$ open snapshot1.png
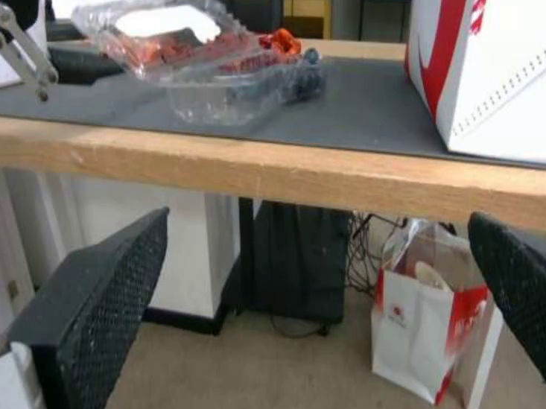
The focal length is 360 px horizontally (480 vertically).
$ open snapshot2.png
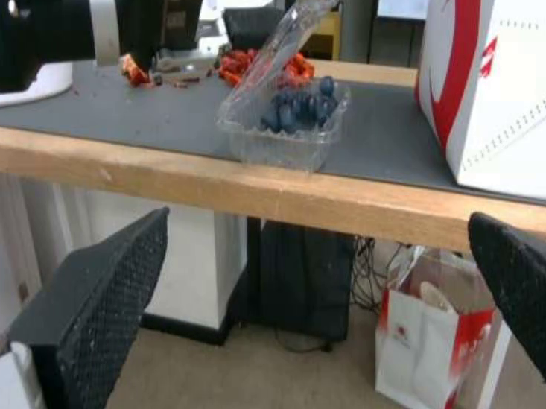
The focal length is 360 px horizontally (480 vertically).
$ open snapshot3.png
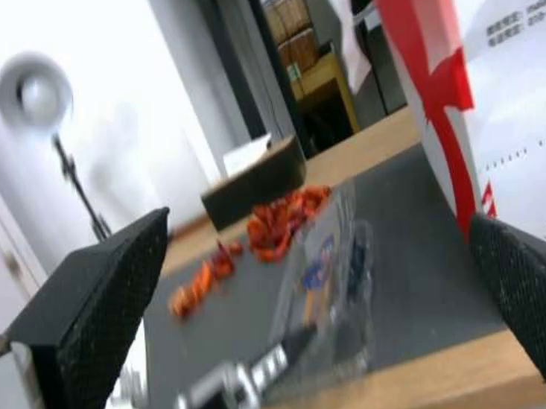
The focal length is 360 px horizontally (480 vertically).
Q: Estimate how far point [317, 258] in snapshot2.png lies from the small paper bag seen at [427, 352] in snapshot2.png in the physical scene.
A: About 21.9 in apart.
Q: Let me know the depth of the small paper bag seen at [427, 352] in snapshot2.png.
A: I'd estimate 39.7 in.
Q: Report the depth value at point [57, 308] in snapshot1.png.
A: I'd estimate 3.1 in.
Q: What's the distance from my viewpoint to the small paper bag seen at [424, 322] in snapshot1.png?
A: The camera is 39.3 in from the small paper bag seen at [424, 322] in snapshot1.png.
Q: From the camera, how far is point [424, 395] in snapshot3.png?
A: I'd say 10.4 in.
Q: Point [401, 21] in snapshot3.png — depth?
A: Approximately 11.5 in.
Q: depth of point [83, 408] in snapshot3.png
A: 3.0 in from the camera.
